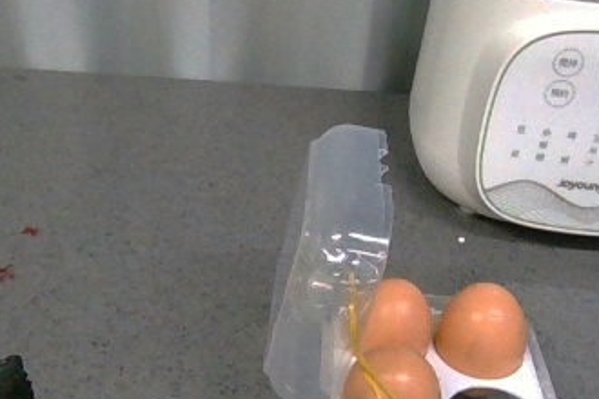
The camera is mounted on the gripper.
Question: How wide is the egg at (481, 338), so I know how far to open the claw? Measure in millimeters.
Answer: 40 mm or so.

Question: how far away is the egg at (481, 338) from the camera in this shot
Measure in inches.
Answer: The camera is 12.7 in from the egg at (481, 338).

